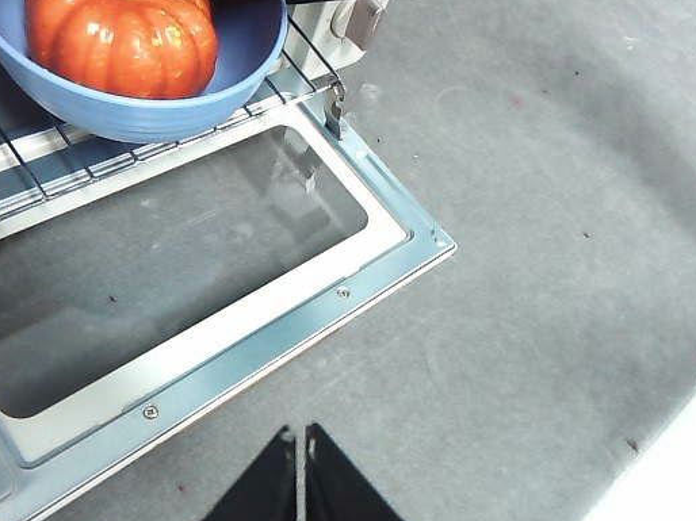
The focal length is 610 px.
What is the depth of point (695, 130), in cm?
57.1
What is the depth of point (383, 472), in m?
0.34
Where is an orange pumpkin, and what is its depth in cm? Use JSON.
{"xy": [126, 33], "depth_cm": 26.0}
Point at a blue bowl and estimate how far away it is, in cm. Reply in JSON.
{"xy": [253, 29], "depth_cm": 31.3}
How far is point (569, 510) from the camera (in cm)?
35.9
